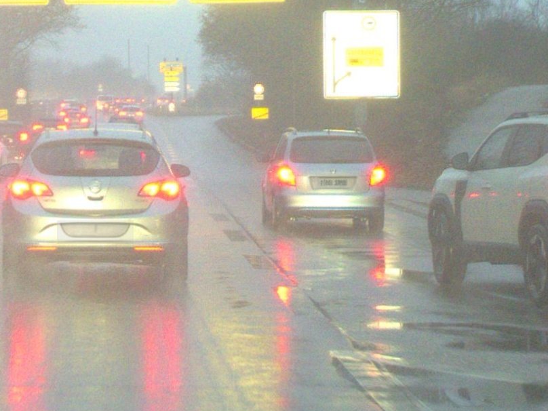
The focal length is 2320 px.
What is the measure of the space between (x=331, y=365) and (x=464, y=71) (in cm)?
1002

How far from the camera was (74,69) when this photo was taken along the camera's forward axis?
7266 cm

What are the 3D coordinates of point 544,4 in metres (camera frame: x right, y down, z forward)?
(8.41, -6.21, 72.74)

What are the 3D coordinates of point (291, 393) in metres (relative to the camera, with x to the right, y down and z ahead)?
(0.56, 5.84, 73.20)

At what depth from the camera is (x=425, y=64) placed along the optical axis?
73144 millimetres

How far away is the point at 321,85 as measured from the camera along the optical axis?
7314 cm

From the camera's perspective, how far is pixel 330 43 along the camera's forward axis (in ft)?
240

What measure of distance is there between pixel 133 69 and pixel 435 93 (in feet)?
31.2

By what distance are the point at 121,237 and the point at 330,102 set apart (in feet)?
172

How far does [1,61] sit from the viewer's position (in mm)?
72476

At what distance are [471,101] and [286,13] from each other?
6.37 m

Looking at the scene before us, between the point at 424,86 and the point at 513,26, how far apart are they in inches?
130

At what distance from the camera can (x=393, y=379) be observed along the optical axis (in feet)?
240

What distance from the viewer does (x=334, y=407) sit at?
7303cm

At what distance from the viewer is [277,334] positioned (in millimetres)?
73303

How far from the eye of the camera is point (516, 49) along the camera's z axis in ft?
238

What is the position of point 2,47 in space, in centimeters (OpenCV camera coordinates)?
(-849, -494, 7241)

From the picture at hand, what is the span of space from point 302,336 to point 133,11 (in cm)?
1143
